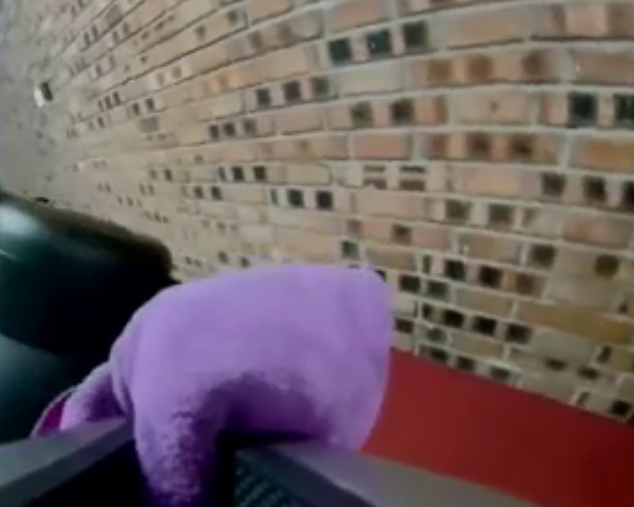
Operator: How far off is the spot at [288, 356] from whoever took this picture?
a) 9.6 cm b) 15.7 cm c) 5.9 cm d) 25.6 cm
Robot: a) 9.6 cm
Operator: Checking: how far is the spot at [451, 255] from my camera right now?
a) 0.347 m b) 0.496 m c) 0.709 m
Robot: c) 0.709 m
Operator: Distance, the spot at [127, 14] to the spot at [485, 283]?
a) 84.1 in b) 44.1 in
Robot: b) 44.1 in
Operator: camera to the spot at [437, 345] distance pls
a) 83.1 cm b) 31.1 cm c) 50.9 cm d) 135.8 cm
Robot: a) 83.1 cm
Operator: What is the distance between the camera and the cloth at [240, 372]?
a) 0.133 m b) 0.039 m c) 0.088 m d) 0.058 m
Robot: c) 0.088 m
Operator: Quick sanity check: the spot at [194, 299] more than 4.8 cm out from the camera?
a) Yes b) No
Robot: a) Yes
